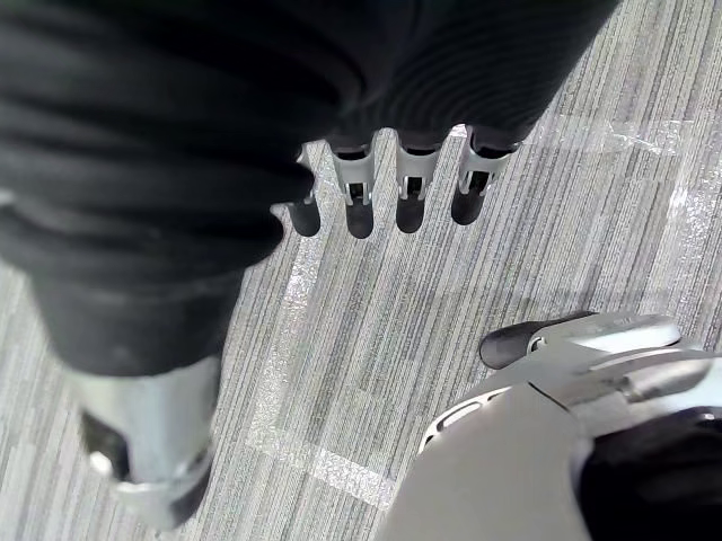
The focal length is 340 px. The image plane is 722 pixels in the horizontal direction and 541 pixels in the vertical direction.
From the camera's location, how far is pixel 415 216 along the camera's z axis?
7.04 inches

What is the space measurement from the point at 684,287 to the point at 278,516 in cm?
74.9

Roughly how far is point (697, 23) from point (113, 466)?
81.3 cm

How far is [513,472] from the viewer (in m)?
0.123

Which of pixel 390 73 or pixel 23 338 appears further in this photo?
pixel 23 338

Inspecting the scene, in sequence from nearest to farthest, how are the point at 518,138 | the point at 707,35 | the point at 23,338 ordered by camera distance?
the point at 518,138 → the point at 707,35 → the point at 23,338

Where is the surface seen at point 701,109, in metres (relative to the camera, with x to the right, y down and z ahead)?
(0.497, -0.248, 0.471)

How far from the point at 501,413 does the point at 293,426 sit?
55.2 centimetres

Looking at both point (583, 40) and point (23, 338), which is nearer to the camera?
point (583, 40)

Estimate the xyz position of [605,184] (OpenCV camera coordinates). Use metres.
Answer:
(0.376, -0.148, 0.505)

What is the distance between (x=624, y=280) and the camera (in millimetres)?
488

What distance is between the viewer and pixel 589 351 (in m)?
0.170

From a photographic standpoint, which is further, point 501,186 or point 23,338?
point 23,338

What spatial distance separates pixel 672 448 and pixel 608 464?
24 mm

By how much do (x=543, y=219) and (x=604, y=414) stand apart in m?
0.460

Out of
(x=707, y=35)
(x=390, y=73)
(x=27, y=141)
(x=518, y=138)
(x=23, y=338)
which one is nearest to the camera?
(x=27, y=141)

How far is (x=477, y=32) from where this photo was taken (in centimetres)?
6.0

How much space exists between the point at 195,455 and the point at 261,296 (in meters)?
0.638

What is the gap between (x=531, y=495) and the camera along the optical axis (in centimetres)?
11.3

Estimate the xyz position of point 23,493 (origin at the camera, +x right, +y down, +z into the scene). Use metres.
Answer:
(-0.851, 0.543, 0.855)

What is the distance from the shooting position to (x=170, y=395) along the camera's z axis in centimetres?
6.7

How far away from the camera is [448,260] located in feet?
1.875

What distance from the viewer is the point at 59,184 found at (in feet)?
0.152
